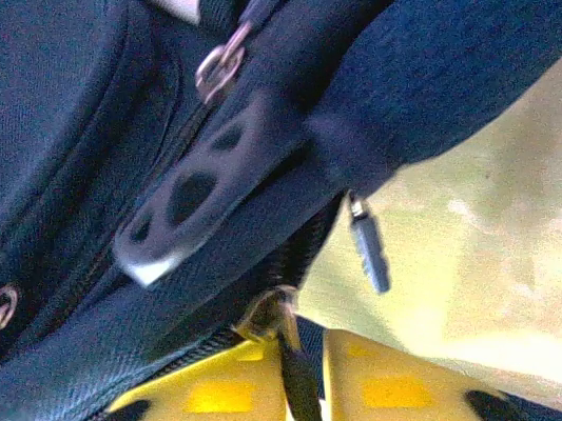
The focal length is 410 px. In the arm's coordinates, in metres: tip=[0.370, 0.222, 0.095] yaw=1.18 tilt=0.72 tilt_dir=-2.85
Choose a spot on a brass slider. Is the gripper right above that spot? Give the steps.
Brass slider: pixel (265, 314)
Spot straight below the gripper: (402, 298)
Gap right in the image ≈ -0.007 m
Gap up in the image ≈ 0.008 m, ignoring height (the point only appears below the landing spot because of the viewpoint)
Image right, in the arm's axes = (cos(yaw), sin(yaw)) = (cos(1.18), sin(1.18)) = (0.381, 0.925)
Image up, in the arm's axes = (-sin(yaw), cos(yaw)) = (-0.925, 0.381)
Move = gap right · image right + gap up · image up = -0.007 · (0.381, 0.925) + 0.008 · (-0.925, 0.381) = (-0.010, -0.003) m
Goal = tip + move = (0.370, 0.222) + (-0.010, -0.003) = (0.360, 0.219) m
Length of the move = √((-0.010)² + (-0.003)²) = 0.010 m
Lined up (within 0.02 m)? 0.010 < 0.02, so yes
